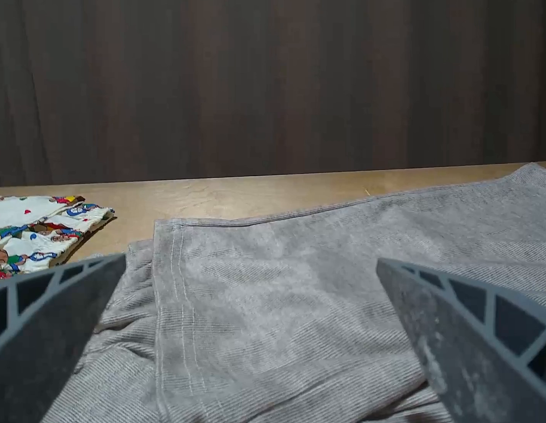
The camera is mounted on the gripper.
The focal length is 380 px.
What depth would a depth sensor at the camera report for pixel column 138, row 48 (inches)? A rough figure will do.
35 inches
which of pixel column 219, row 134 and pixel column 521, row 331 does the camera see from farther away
pixel column 219, row 134
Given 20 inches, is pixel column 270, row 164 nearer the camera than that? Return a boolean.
false
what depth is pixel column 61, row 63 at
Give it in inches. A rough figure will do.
35 inches
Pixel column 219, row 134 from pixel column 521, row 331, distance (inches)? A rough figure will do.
37 inches
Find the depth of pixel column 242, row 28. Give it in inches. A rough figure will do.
34 inches
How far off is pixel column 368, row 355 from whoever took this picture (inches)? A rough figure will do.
7 inches
